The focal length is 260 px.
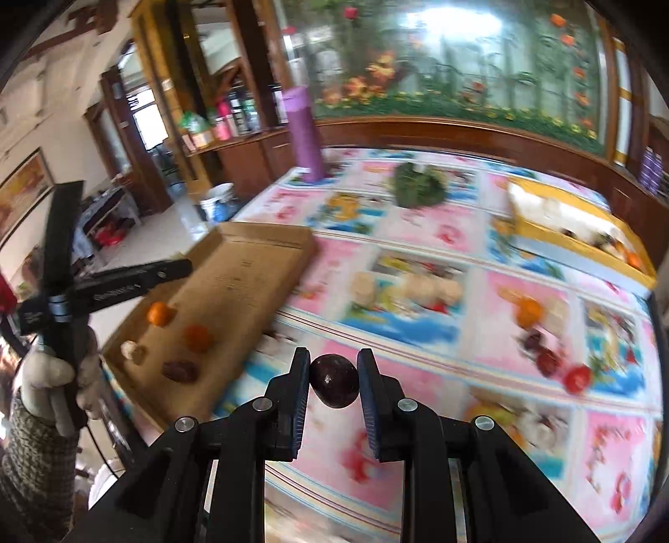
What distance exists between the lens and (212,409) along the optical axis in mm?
214

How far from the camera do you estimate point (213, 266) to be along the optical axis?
1.254 ft

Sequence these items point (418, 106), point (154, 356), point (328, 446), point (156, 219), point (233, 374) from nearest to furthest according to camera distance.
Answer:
point (328, 446), point (233, 374), point (154, 356), point (418, 106), point (156, 219)

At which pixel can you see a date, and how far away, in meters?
(180,371), 0.227 meters

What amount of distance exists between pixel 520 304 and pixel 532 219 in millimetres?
209

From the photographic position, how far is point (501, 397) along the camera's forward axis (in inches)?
6.84

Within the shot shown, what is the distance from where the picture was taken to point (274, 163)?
1.45 metres

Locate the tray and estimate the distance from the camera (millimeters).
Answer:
(251, 267), 356 millimeters

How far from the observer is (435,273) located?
11.26 inches

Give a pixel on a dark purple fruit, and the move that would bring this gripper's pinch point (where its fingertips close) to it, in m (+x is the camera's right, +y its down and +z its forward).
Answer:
[333,380], offset (0.000, 0.005, -0.020)

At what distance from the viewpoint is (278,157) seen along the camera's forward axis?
1.43 m

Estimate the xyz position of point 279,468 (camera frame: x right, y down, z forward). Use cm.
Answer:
(-4.3, 14.9, 17.1)

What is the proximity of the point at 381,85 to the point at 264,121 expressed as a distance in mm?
794

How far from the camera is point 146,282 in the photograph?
16.3cm

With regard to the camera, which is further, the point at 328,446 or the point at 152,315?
the point at 152,315

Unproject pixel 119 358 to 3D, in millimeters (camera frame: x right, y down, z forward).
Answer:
(-303, 100, 266)

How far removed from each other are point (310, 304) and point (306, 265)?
6.3 centimetres

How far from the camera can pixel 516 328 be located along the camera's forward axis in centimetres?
21.3

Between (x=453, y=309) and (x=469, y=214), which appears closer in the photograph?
(x=453, y=309)

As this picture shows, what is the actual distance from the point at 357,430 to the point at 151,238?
127.41 inches
